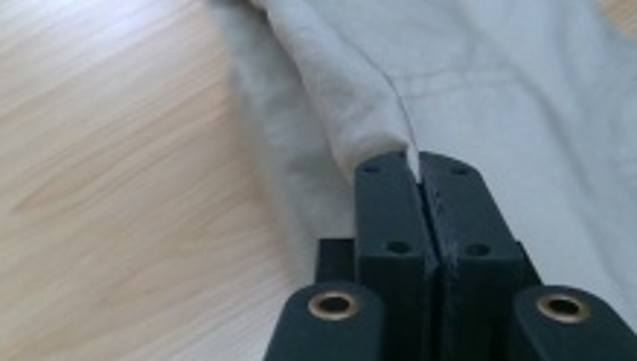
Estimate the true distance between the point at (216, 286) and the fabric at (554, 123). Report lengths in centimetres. approx 13.7 centimetres
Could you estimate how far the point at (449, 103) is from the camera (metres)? I'd say 0.227 metres.
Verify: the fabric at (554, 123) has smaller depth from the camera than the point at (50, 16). Yes
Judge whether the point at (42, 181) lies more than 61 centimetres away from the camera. No
